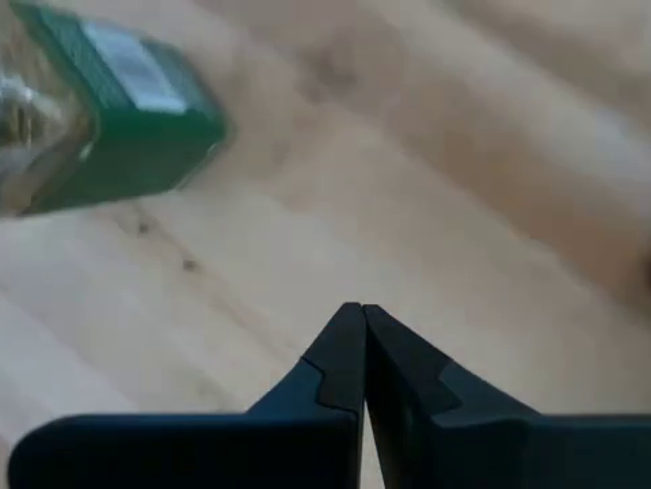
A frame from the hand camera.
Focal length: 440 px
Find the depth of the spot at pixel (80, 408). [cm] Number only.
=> 23.1
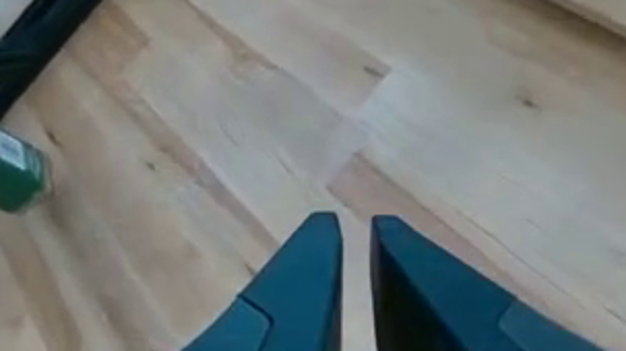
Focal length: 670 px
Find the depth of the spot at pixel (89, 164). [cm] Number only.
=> 54.9
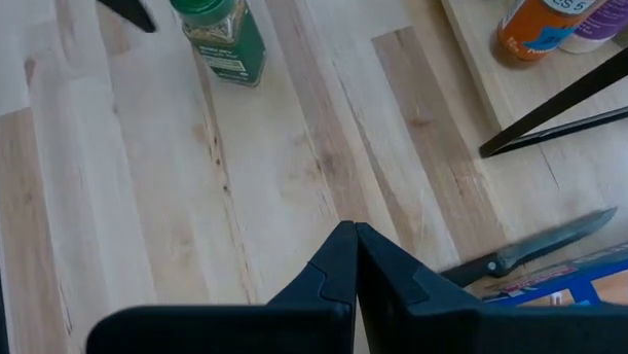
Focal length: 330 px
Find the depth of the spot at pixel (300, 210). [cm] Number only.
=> 30.2
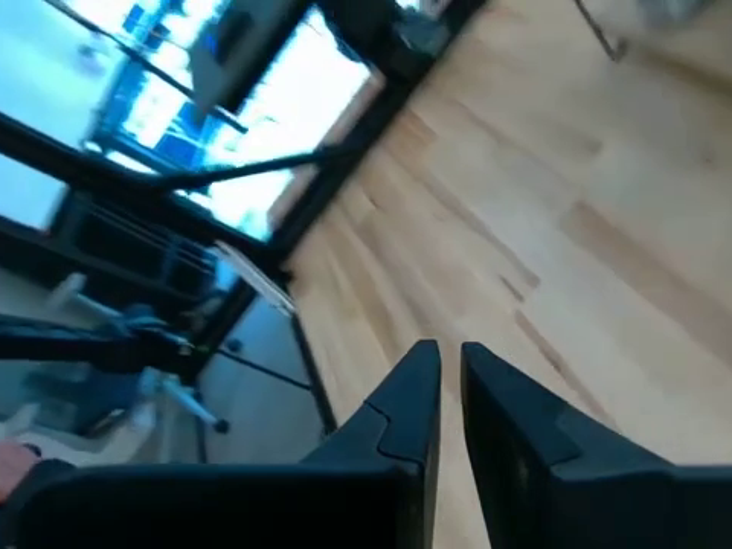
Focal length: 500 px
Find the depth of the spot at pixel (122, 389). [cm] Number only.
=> 225.2
